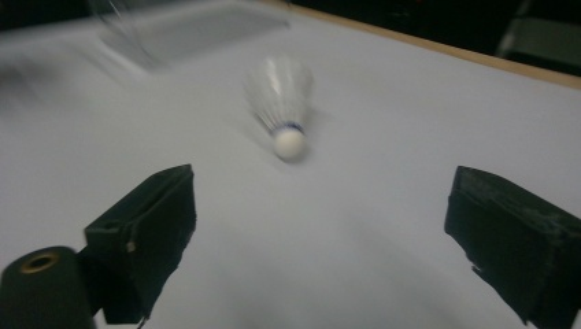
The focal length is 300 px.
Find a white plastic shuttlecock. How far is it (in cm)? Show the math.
Position in the image: (278, 82)
Endpoints: (250, 104), (307, 110)
Size in pixels = √((307 - 250)² + (110 - 104)²) = 57 px
Real size ≈ 5.0 cm
Depth = focal length × real size / size in pixels = 300 × 5.0 / 57 = 26.3 cm
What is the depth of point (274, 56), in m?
0.393
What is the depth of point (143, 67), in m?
0.365
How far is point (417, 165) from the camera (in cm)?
23.4
